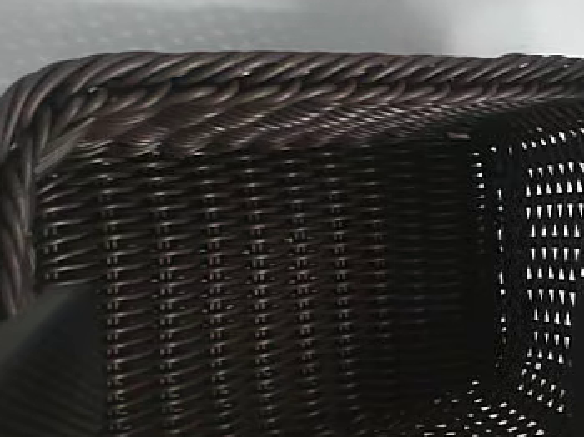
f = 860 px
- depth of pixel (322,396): 371 mm
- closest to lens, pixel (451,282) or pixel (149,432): pixel (149,432)
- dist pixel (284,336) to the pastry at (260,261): pastry not found
